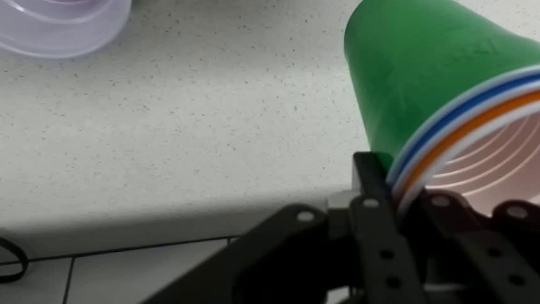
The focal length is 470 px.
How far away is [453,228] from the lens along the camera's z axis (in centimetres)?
11.3

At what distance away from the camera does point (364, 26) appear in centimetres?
21.2

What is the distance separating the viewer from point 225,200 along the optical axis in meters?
0.578

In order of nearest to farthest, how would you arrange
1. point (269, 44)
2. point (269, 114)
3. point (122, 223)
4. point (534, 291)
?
1. point (534, 291)
2. point (269, 44)
3. point (269, 114)
4. point (122, 223)

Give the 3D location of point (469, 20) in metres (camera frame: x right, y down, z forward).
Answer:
(0.075, -0.049, 0.170)

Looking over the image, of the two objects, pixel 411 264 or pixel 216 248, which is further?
pixel 216 248

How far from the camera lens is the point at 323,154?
1.737ft

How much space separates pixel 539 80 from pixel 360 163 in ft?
0.194

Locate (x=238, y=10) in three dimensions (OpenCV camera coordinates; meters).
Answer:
(-0.025, -0.116, 0.380)

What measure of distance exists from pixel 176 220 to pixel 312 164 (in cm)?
19.0

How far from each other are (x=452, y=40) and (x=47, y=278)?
0.603 metres

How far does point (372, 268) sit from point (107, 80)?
380mm

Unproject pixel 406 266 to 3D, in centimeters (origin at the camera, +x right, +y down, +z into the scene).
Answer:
(2.8, 2.3, 9.4)

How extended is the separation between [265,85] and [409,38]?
0.277 meters

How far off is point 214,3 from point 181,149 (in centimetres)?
17.9

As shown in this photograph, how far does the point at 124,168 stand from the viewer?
1.693 ft

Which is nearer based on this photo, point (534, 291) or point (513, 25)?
point (534, 291)

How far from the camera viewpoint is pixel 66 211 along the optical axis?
56.3 centimetres

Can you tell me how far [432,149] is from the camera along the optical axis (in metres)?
0.135

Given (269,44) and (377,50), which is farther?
(269,44)

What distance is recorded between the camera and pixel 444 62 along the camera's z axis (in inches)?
5.79

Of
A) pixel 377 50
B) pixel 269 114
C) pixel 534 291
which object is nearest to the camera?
pixel 534 291

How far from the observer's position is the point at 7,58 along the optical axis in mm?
403
